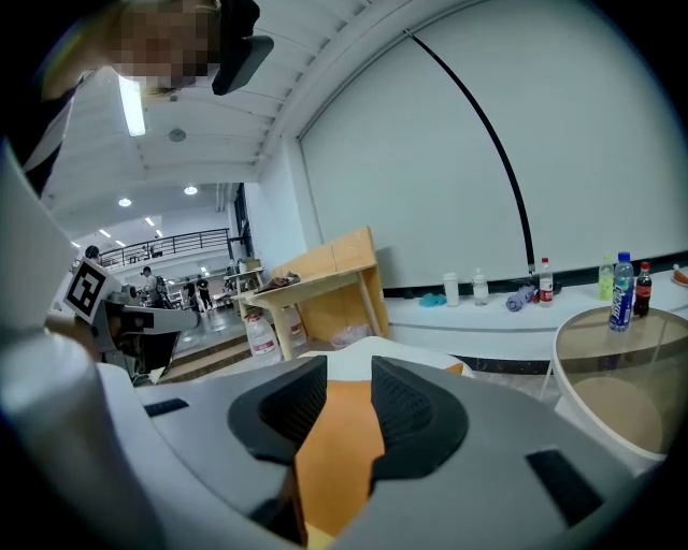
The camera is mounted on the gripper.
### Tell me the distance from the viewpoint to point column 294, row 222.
Around 182.0 centimetres.

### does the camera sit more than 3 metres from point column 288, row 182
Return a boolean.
False

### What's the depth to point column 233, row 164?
Around 214.2 centimetres.

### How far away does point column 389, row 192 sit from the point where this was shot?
Around 112.8 centimetres.

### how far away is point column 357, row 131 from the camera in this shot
Around 115.9 centimetres.

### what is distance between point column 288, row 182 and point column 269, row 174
Around 77.9 centimetres.

